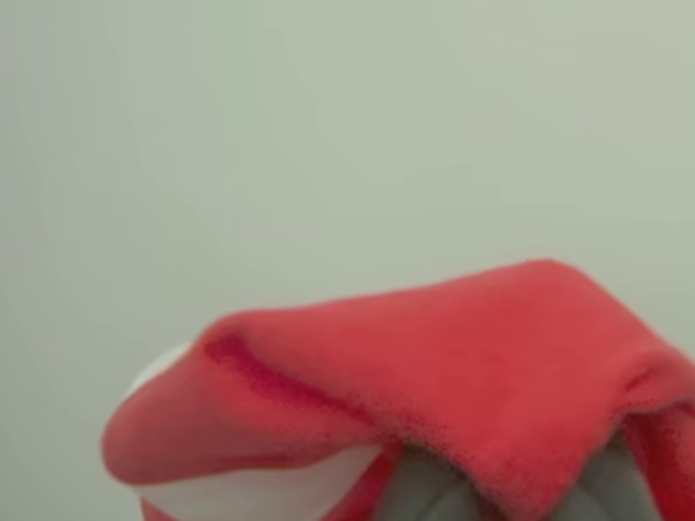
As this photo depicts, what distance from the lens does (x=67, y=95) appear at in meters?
0.830

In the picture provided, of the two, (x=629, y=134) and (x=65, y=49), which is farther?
(x=65, y=49)

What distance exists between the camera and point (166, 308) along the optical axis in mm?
859

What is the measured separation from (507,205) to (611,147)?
107 mm

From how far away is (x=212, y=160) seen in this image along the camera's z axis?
809 millimetres

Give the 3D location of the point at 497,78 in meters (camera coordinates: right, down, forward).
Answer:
(0.132, -0.162, 0.719)

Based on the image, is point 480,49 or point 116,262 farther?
point 116,262

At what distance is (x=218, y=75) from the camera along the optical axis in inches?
30.97

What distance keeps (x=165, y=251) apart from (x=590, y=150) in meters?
0.427

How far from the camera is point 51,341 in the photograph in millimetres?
903

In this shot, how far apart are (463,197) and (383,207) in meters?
0.077

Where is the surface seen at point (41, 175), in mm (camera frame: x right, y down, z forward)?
(-296, -83, 857)

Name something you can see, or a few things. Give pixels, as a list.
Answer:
- clothing [474,365]

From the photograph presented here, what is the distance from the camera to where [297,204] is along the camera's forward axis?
31.44 inches

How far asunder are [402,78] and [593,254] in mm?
232

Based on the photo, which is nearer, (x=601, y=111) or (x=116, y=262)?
(x=601, y=111)

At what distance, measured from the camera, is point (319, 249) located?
2.636 ft

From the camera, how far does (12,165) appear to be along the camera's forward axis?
33.96 inches
